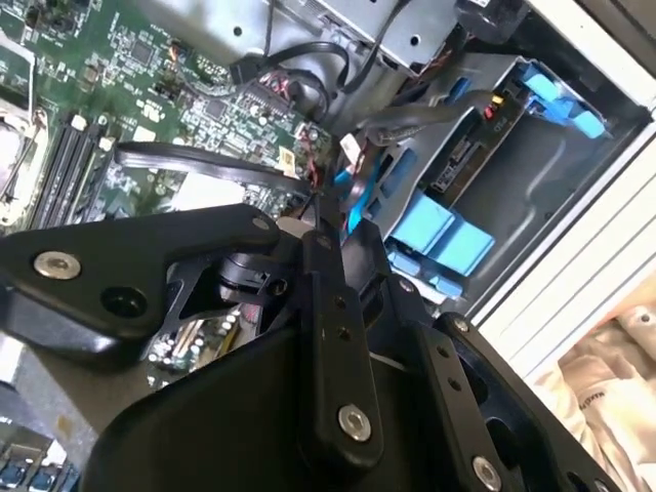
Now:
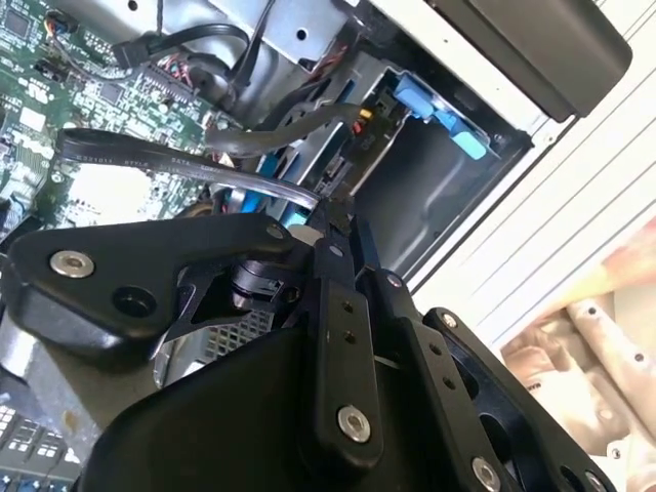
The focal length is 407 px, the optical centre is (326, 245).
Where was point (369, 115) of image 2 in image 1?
[500, 100]
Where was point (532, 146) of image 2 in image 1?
[651, 121]
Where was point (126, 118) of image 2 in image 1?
[226, 132]
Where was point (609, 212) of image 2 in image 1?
out of view
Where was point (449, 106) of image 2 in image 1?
[570, 90]
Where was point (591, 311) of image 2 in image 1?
[644, 318]
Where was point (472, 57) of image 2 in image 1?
[602, 41]
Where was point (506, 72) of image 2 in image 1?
[632, 52]
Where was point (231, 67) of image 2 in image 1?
[323, 81]
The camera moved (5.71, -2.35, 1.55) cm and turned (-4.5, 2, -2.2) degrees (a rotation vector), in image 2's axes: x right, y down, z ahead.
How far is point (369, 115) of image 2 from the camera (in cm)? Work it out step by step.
In image 1: (500, 100)
Lens distortion: small
Corrected for the turn = (500, 100) rotated by (4.5, -2, 2.2) degrees = (495, 72)
Shift in x = 495 - 369 = 126 px
Pixels from centre = 495 - 326 = 169 px
Depth = (focal length * move right - pixels from centre * move ahead) / shift = (407 * 5.71 - 169 * 1.55) / 126 = (2323.97 - 261.95) / 126 = 2062.02 / 126 = 16.4 cm
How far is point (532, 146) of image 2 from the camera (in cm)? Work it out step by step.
In image 1: (651, 121)
Lens distortion: small
Corrected for the turn = (651, 121) rotated by (4.5, -2, 2.2) degrees = (641, 102)
Shift in x = 641 - 532 = 109 px
Pixels from centre = 641 - 326 = 315 px
Depth = (focal length * move right - pixels from centre * move ahead) / shift = (407 * 5.71 - 315 * 1.55) / 109 = (2323.97 - 488.25) / 109 = 1835.72 / 109 = 16.8 cm
